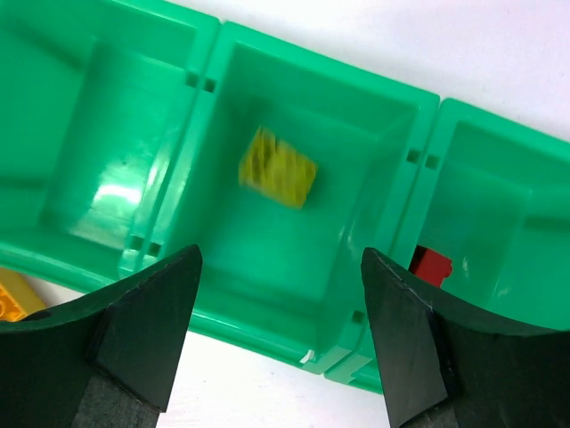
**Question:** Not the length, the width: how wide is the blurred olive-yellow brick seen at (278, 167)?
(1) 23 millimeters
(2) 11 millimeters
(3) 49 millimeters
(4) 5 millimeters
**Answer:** 3

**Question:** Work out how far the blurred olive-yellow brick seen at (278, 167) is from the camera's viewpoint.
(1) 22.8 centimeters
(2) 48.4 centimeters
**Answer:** 1

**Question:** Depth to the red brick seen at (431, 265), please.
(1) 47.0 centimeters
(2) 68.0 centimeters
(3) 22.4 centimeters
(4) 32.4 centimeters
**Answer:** 3

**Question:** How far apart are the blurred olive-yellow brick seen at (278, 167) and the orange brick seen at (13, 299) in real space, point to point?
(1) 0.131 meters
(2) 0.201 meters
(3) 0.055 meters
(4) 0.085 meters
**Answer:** 2

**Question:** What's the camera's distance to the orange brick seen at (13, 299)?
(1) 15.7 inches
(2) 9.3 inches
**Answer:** 2

